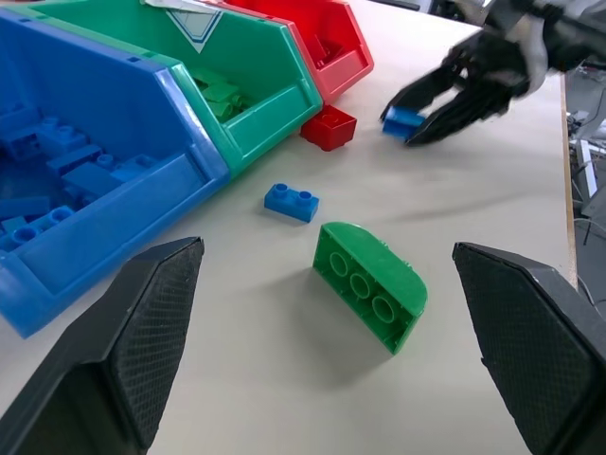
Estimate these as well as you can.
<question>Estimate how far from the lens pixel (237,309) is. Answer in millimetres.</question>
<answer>Around 175 millimetres</answer>
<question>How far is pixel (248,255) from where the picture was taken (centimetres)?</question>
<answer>Around 20.1 centimetres</answer>
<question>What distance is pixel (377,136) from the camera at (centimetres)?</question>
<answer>Around 31.2 centimetres</answer>
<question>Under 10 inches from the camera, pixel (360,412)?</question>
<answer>Yes</answer>
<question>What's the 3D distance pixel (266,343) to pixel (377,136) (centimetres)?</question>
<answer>Around 21.1 centimetres</answer>
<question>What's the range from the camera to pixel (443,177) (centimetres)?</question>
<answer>Around 27.3 centimetres</answer>
